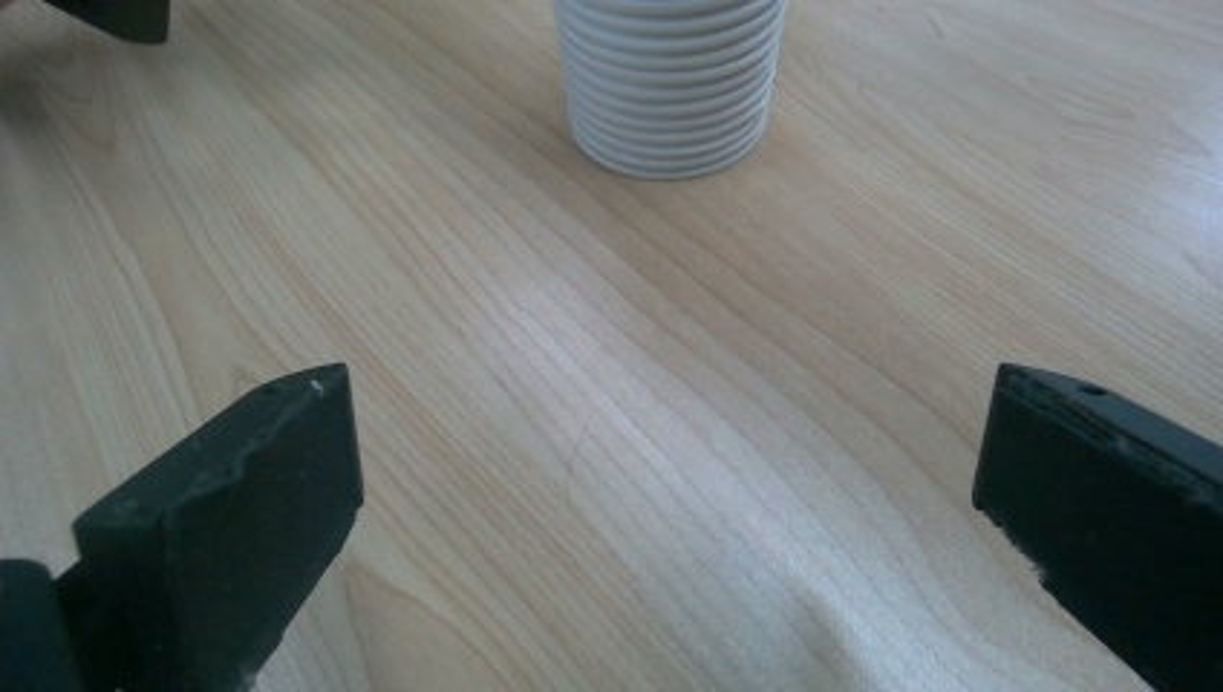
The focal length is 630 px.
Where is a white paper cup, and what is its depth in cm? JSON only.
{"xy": [667, 61], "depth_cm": 17.8}
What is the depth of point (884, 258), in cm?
19.0
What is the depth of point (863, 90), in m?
0.23
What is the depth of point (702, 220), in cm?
20.3
